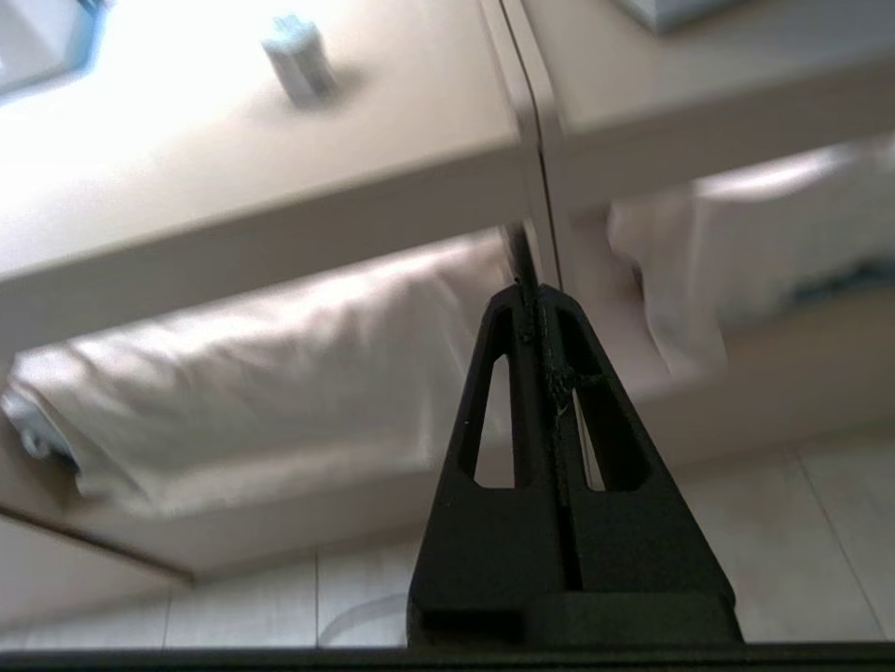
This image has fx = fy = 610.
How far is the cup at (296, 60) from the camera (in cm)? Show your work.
True size ≈ 4.6 cm
Edges: (275, 71), (323, 47)
Size in the image = √((323 − 275)² + (71 − 47)²) = 54 px
Depth = focal length × true size / size in the image = 610 × 4.6 / 54 = 52.0 cm
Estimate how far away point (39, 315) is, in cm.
54.3
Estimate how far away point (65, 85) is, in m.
0.667
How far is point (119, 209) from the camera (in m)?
0.518
